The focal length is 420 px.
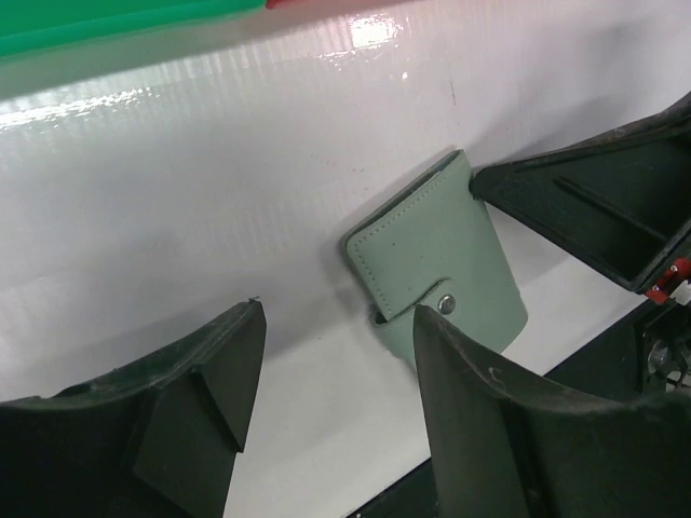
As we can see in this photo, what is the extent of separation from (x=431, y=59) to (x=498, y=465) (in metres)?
0.173

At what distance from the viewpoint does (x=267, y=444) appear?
0.186 meters

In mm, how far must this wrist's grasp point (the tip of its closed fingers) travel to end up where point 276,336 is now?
39

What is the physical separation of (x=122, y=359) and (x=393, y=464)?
152mm

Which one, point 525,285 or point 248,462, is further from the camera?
point 525,285

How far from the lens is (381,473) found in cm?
22.6

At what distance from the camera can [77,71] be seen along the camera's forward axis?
0.128 m

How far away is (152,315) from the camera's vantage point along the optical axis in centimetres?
15.2

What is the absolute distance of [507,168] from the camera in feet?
0.622

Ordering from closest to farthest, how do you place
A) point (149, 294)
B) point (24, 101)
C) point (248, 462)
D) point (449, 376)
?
point (449, 376) < point (24, 101) < point (149, 294) < point (248, 462)

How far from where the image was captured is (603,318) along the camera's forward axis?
11.89 inches

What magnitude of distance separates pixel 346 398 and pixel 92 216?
132 millimetres

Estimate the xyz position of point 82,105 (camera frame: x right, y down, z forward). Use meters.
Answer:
(-0.079, -0.047, 0.130)

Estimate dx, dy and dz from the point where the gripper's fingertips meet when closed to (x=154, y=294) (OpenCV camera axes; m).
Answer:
(-0.062, -0.004, 0.001)

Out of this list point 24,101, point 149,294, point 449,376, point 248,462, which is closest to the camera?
point 449,376

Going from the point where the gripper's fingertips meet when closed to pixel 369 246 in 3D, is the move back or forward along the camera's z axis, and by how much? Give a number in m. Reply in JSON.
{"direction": "forward", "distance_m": 0.030}

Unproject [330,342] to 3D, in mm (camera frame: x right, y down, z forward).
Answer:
(-5, 37, 191)

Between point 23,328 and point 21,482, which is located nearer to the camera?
point 21,482

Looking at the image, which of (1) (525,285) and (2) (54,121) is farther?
(1) (525,285)

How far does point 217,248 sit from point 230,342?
0.190 ft

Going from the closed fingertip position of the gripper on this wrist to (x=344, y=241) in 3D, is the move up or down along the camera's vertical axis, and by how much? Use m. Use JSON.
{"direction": "up", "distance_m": 0.024}

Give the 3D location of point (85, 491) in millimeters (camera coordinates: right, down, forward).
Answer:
(-35, 32, 58)

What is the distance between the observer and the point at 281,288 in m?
0.174

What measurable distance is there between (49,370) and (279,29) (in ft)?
0.465

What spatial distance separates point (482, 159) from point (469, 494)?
0.171m

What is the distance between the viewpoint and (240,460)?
0.182m

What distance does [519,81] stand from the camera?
8.41 inches
